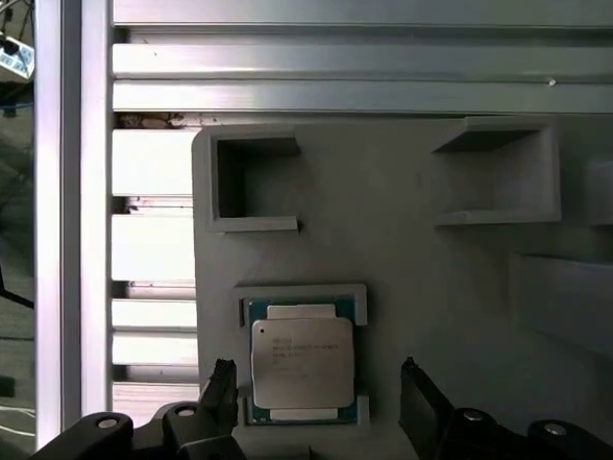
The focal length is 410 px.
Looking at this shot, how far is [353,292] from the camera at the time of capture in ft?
0.570

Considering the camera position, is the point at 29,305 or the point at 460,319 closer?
the point at 460,319

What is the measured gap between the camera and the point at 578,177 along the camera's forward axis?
0.186 metres

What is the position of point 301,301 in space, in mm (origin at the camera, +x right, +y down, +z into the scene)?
(-2, 30, 174)

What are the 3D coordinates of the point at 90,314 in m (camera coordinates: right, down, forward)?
(-0.102, 0.040, 0.191)

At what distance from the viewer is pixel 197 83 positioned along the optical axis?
19.2cm

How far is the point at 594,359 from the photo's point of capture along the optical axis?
0.612 feet

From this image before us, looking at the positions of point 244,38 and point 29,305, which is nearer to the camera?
point 244,38

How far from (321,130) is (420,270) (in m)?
0.077

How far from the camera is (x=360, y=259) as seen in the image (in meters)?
0.185

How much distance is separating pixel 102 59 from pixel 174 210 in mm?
78

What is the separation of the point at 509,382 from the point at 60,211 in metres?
0.221

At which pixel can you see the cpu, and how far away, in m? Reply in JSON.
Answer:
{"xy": [299, 362], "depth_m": 0.171}

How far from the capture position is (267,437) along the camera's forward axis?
0.604 ft

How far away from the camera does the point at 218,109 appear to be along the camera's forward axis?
0.629ft

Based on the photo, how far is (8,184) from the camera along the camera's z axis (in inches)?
40.37

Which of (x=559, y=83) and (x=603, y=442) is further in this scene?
(x=559, y=83)

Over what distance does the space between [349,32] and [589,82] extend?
0.113 metres
